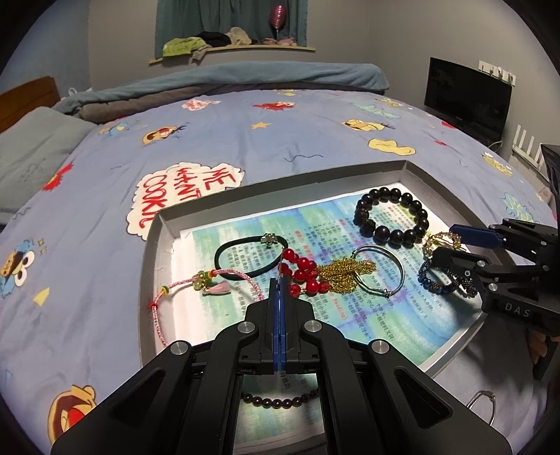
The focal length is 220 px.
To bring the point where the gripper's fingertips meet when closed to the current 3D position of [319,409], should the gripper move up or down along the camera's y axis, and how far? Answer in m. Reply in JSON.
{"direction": "down", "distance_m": 0.065}

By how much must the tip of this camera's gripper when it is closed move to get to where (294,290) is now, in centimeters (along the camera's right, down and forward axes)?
(1.0, 0.6, 1.6)

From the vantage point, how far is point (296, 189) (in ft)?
0.68

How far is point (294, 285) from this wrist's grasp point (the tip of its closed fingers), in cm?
2.1

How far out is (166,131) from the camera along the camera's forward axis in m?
0.44

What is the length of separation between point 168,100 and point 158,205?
2.627ft

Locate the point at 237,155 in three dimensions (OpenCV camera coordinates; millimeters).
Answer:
(-66, -117, 312)

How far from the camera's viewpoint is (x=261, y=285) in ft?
0.51

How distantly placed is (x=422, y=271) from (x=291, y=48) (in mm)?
2316

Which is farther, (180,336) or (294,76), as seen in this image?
(294,76)

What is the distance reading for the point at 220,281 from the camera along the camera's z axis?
0.15 metres

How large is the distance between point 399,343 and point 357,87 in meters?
1.20

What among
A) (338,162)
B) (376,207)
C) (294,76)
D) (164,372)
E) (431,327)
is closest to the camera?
(164,372)

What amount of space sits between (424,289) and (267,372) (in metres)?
0.14

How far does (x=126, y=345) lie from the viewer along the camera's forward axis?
0.360 ft

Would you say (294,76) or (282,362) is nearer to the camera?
(282,362)

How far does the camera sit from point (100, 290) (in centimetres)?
13.7

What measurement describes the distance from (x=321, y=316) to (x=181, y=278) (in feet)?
0.36

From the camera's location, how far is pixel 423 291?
0.14 m

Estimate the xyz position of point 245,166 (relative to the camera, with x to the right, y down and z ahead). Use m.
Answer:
(-0.048, -0.090, 0.285)

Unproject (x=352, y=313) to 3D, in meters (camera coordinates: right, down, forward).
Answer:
(0.050, 0.057, 0.136)

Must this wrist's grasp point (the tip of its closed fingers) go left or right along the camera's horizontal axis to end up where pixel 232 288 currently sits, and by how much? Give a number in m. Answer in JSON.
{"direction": "left", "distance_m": 0.035}

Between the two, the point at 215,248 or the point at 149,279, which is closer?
the point at 149,279

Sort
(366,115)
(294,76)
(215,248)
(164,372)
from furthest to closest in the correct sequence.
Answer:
(294,76), (366,115), (215,248), (164,372)

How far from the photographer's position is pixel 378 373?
53 mm

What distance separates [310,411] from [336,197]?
19.9 centimetres

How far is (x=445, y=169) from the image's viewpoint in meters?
0.29
